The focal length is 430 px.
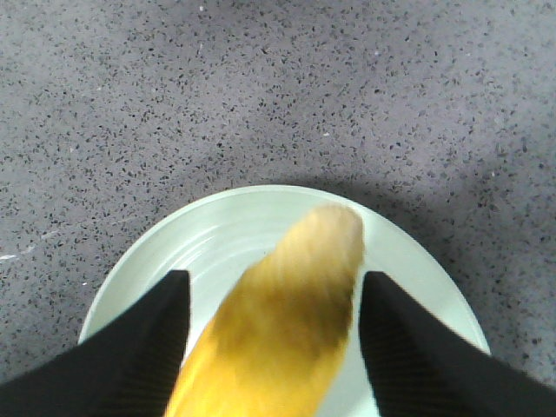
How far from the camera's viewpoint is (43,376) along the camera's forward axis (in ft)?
0.23

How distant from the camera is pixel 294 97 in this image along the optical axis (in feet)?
0.80

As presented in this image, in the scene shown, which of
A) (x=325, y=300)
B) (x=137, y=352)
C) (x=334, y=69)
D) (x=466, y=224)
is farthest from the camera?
(x=334, y=69)

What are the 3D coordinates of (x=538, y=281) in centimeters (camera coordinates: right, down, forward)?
(12.3, 4.2, 20.9)

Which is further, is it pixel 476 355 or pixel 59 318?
pixel 59 318

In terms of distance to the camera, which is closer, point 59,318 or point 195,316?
point 195,316

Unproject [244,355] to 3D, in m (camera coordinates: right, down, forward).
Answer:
(-0.009, 0.043, 0.114)

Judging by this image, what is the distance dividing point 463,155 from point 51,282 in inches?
9.47

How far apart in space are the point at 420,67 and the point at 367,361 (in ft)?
0.57

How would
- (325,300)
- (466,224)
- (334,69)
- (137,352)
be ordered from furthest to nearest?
(334,69), (466,224), (325,300), (137,352)

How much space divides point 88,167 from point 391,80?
0.601 feet

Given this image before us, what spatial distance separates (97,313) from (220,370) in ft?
0.43

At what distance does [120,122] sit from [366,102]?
14.5 centimetres

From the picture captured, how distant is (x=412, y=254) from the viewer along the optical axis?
19.6 cm

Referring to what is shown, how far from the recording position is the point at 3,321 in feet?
0.84

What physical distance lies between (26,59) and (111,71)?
6.1cm

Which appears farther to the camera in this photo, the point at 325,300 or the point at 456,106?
the point at 456,106

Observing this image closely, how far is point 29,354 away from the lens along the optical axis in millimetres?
250

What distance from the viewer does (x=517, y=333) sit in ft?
0.68

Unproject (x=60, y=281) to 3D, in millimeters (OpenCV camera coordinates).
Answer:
(-128, 51, 253)

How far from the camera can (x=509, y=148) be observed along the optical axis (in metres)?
0.22

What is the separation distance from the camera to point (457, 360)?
0.08 meters

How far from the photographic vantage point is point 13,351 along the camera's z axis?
252 mm
